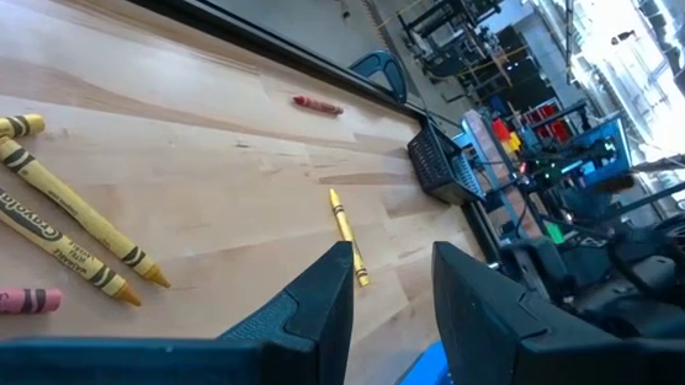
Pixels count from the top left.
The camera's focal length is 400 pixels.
Looking at point 360,164 and point 522,298, what sits nearer the lens is point 522,298.
Relative to the camera, point 232,68 sits at a depth of 34.3 cm.
Of point 117,308 and point 455,287, the camera is farther from point 117,308.
